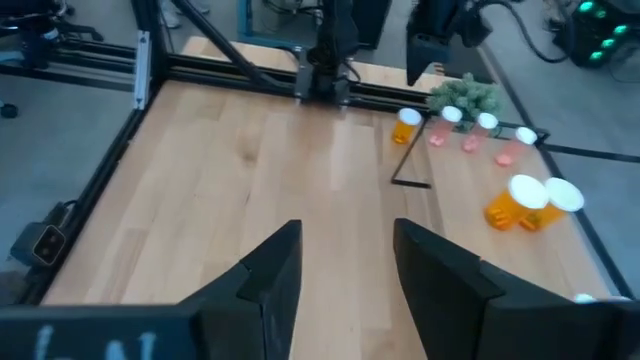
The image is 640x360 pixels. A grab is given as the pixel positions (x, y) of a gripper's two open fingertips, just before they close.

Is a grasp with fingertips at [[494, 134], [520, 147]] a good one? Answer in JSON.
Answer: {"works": false, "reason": "finger_hits_object"}

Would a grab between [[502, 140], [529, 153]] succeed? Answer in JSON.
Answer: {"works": true}

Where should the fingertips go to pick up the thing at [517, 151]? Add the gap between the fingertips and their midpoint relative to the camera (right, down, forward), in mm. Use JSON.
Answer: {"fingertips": [[499, 147], [531, 149]], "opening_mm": 54, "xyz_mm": [292, -43, 479]}

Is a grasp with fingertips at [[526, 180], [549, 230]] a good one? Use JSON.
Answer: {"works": true}

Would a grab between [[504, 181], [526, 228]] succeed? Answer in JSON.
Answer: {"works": true}

